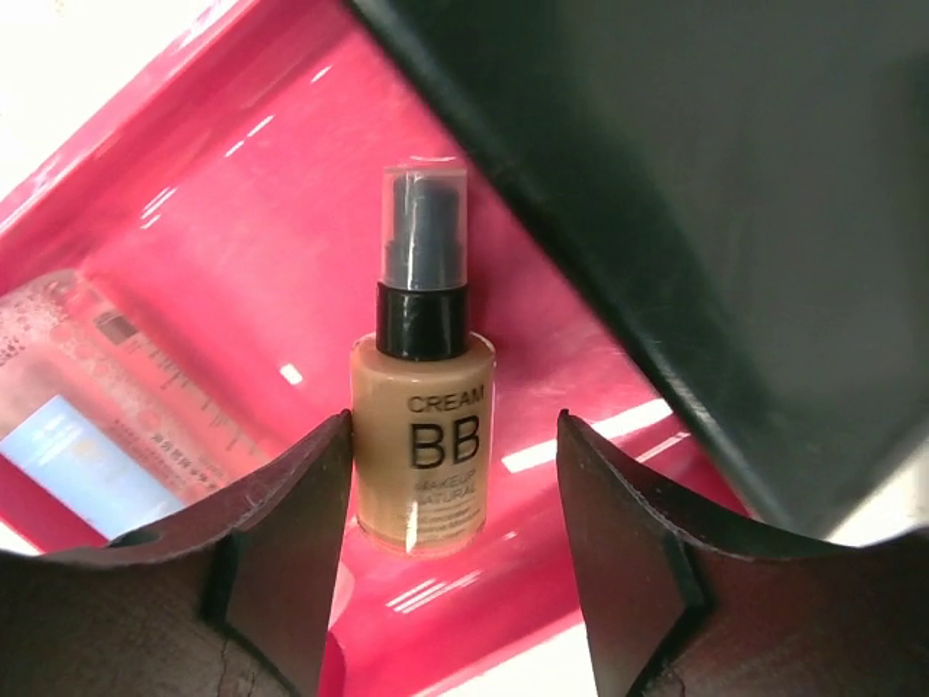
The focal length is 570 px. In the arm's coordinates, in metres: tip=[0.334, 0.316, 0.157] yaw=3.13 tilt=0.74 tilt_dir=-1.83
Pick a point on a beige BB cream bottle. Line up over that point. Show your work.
Beige BB cream bottle: pixel (424, 369)
Where the gripper would land: (454, 429)
Gap right in the image ≈ -0.010 m
Gap up in the image ≈ 0.020 m
Image right, in the arm's axes = (cos(yaw), sin(yaw)) = (cos(3.13), sin(3.13)) = (-1.000, 0.012)
Image up, in the arm's axes = (-sin(yaw), cos(yaw)) = (-0.012, -1.000)
Move = gap right × image right + gap up × image up = -0.010 × (-1.000, 0.012) + 0.020 × (-0.012, -1.000) = (0.010, -0.020) m
Goal = tip + move = (0.334, 0.316) + (0.010, -0.020) = (0.344, 0.296) m
Length of the move = √(0.010² + (-0.020)²) = 0.022 m
Lined up before the move (within 0.02 m)? 0.022 ≥ 0.02, so no
